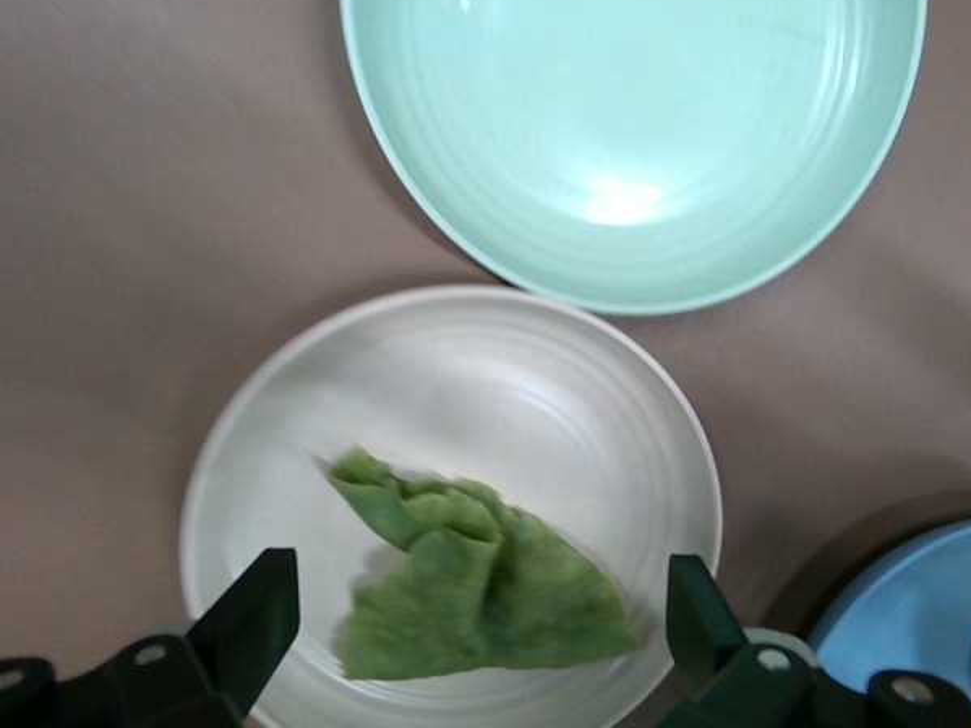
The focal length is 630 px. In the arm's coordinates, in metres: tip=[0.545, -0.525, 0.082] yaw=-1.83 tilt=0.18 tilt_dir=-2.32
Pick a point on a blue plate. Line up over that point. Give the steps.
Blue plate: at (636, 128)
Spot straight below the gripper: (463, 468)
Error right in the picture ~ 0.069 m
Error up in the picture ~ 0.128 m
Picture right, in the arm's axes = (cos(yaw), sin(yaw)) = (cos(-1.83), sin(-1.83)) = (-0.256, -0.967)
Picture up, in the arm's axes = (-sin(yaw), cos(yaw)) = (0.967, -0.256)
Move = error right * picture right + error up * picture up = 0.069 * (-0.256, -0.967) + 0.128 * (0.967, -0.256) = (0.106, -0.099) m
New position = tip + move = (0.545, -0.525) + (0.106, -0.099) = (0.651, -0.624) m
Distance to move = sqrt(0.106**2 + (-0.099)**2) = 0.145 m
Lined up already (within 0.02 m)? 0.145 >= 0.02, so no
